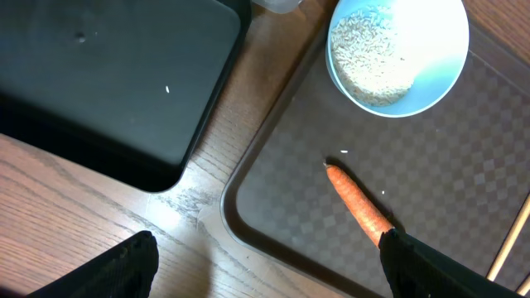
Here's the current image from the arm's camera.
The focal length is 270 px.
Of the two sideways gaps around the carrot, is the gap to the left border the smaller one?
no
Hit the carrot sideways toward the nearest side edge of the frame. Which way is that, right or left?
right
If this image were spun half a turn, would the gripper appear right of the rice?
yes
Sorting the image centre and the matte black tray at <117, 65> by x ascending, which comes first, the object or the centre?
the object
